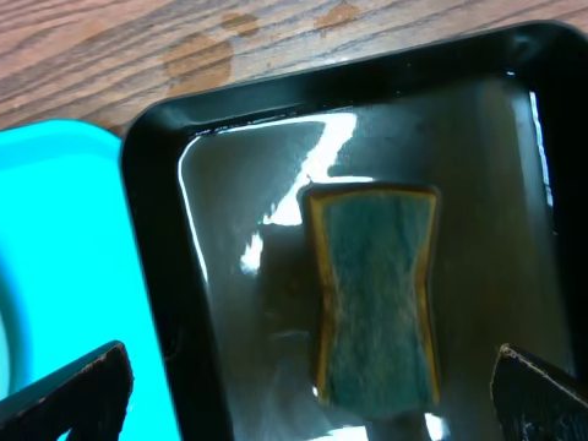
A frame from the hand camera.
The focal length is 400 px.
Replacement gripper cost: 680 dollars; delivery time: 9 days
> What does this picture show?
It shows a green-topped sponge with yellowish edges in a shiny black tray on a wooden surface, next to a bright blue object, with two gripper fingers in view.
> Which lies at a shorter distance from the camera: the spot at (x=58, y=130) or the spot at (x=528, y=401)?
Should be the spot at (x=528, y=401).
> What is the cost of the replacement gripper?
The replacement gripper costs 680 dollars.
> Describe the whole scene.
A black tray sits on a wooden surface with visible grain and a few wet-looking spots, and a sponge with a dark green top and yellowish edges lies inside it. To the left is a bright blue object, partly out of view. Two dark gripper fingers reach in from the lower left and lower right.
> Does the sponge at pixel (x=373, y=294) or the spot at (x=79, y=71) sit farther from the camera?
Farther: the spot at (x=79, y=71)
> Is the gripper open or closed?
The gripper is open.
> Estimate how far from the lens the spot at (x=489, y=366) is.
18.9 cm or so.
